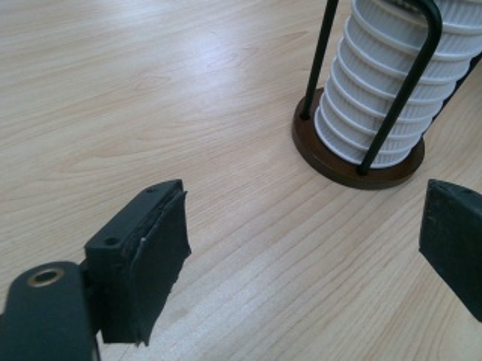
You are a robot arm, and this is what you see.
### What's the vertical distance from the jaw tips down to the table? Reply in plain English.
The tool tip's height over the table is 0.091 m.

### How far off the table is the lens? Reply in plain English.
The lens's height over the table is 0.183 m.

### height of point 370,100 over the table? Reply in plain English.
Point 370,100 is 0.065 m above the table.

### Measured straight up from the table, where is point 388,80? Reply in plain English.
Point 388,80 is 0.082 m above the table.

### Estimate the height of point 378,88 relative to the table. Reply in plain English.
Point 378,88 is 0.075 m above the table.

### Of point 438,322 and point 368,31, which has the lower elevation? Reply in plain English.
Of point 438,322 and point 368,31, point 438,322 is lower.

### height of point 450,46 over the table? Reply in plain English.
Measured up from the table, point 450,46 is at 0.108 m.

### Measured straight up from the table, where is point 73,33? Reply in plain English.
Point 73,33 is 0.000 m above the table.

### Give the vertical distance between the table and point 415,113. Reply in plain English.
Relative to the table, the height of point 415,113 is 0.064 m.

